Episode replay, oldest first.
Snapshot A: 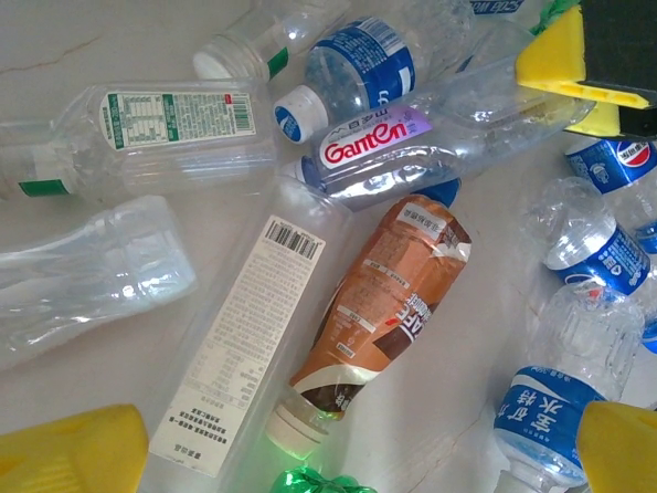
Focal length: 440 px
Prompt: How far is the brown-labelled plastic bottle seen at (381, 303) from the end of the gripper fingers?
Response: 14.7 centimeters.

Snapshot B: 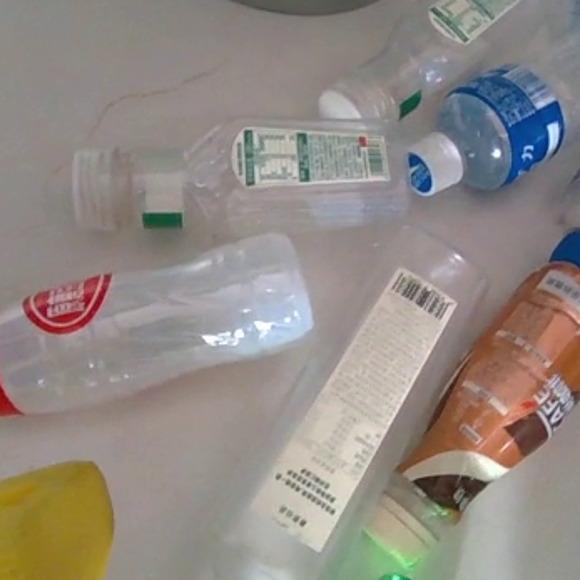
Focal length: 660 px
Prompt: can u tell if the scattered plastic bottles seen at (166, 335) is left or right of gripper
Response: Left.

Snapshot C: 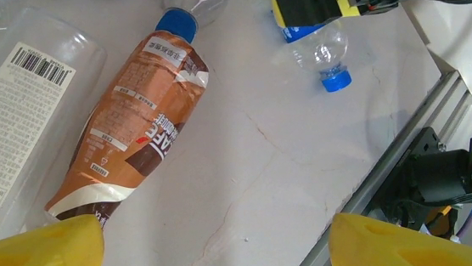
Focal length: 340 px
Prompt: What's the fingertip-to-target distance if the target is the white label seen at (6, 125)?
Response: 12.6 centimeters.

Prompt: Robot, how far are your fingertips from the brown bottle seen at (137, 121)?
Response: 12.1 centimeters.

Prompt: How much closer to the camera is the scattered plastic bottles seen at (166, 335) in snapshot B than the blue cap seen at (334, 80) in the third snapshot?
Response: 10.2 centimeters.

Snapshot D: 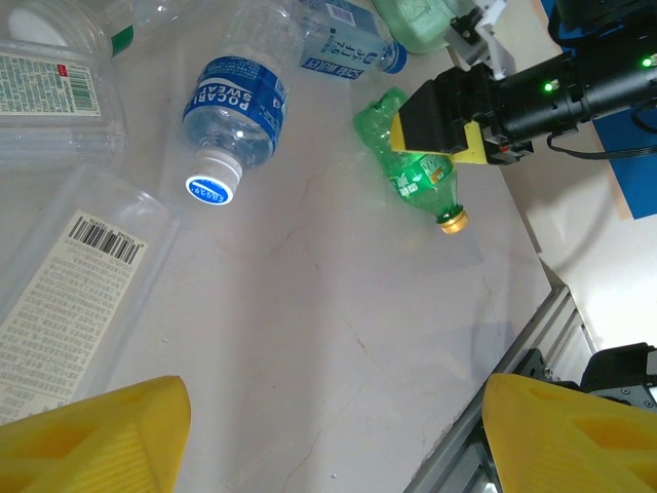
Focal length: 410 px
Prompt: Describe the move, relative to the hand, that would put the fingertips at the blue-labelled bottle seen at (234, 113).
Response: Left 6.0 centimeters, up 3.9 centimeters, forward 18.5 centimeters.

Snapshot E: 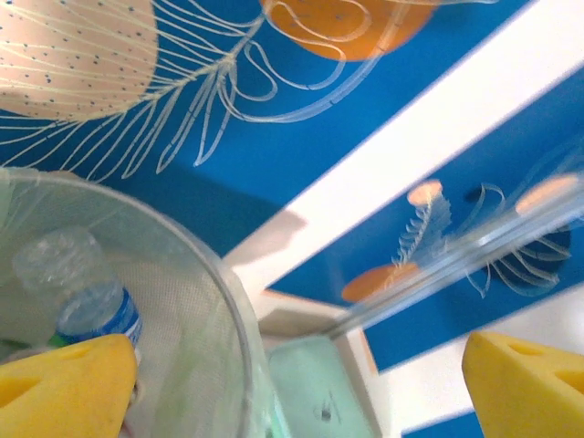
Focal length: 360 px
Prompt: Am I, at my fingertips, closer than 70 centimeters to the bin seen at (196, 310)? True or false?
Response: True.

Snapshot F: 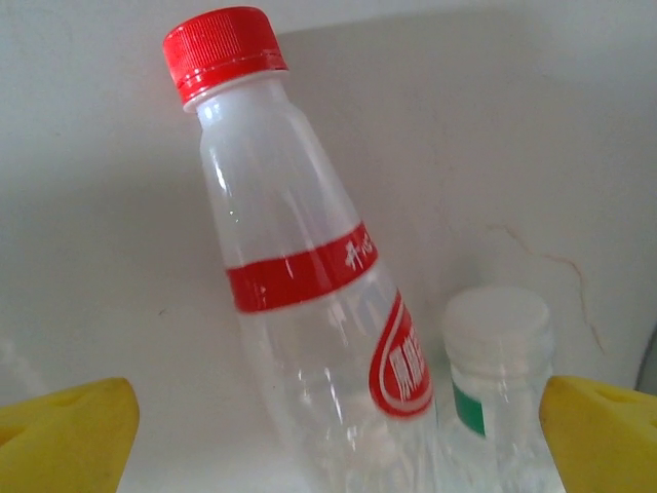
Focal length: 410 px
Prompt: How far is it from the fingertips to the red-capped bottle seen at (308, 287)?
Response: 2.7 centimeters.

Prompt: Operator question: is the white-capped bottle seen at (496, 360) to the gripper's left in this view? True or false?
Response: False.

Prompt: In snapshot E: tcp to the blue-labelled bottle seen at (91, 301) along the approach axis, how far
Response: 16.6 centimeters.

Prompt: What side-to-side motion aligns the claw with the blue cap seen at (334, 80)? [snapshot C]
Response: Right 13.8 centimeters.

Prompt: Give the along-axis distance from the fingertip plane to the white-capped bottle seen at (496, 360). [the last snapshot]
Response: 4.5 centimeters.

